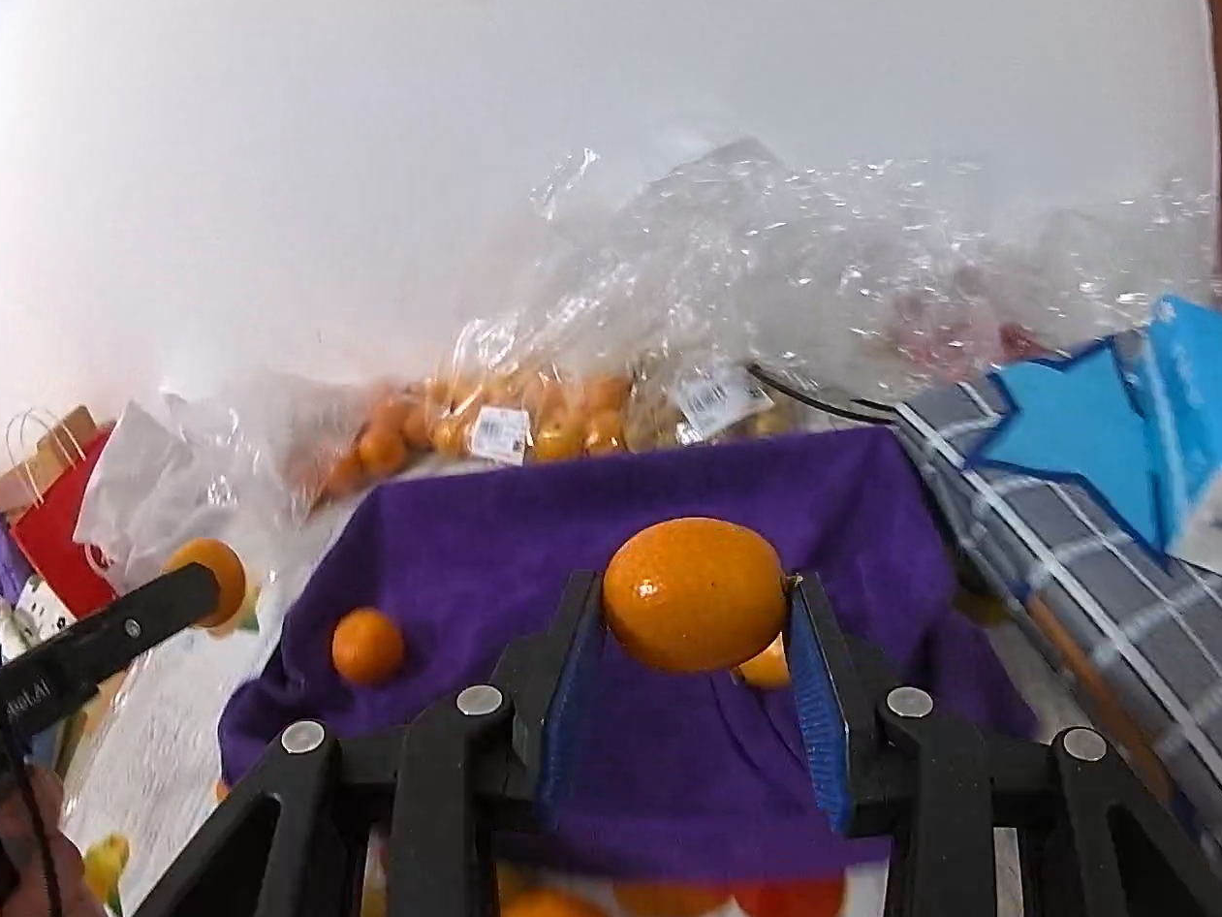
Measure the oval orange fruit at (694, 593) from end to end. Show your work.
Real size ≈ 3.3 cm
Edge pixels: (605, 605), (783, 583)
Apparent size = √((783 − 605)² + (605 − 583)²) = 179 px
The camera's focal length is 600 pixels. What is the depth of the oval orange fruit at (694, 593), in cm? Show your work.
Distance from the camera = focal length × real size ÷ apparent size = 600 × 3.3 ÷ 179 = 11.1 cm
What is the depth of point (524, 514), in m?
0.341
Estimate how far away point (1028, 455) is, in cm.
24.6
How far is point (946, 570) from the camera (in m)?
0.220
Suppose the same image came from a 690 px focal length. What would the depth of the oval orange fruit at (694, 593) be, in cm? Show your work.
Distance from the camera = focal length × real size ÷ apparent size = 690 × 3.3 ÷ 179 = 12.7 cm
